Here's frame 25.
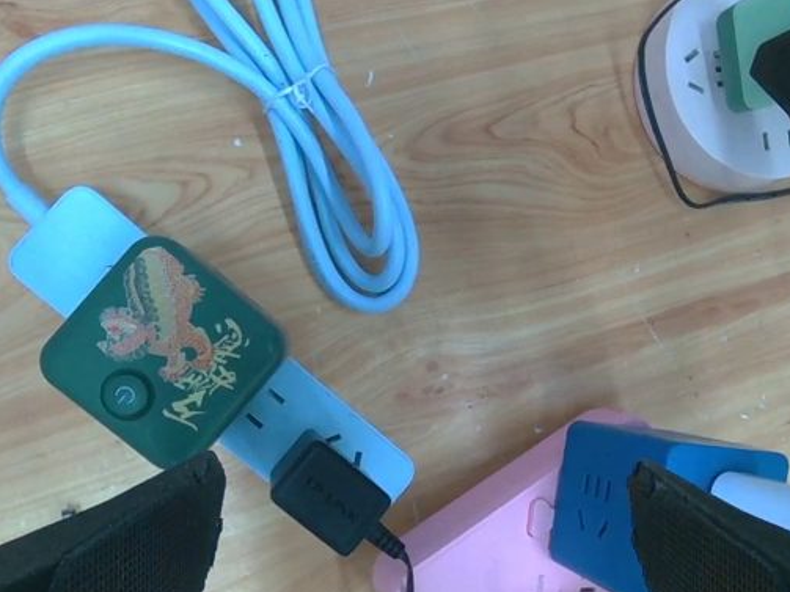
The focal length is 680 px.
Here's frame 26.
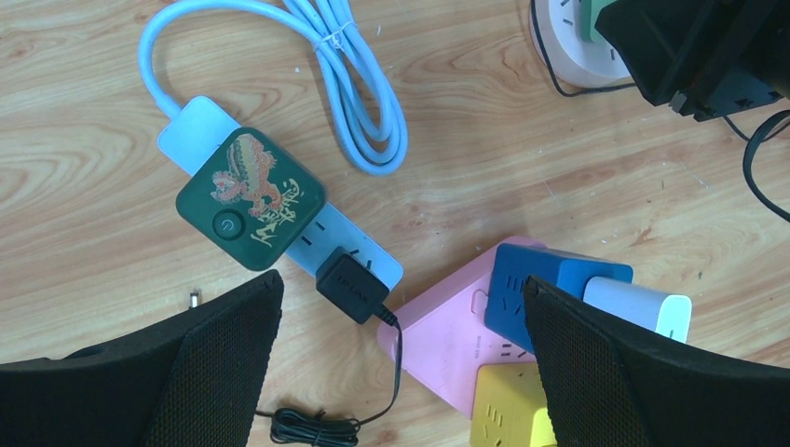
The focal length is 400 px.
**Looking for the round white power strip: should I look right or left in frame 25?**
Right

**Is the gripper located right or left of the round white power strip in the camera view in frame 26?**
Left

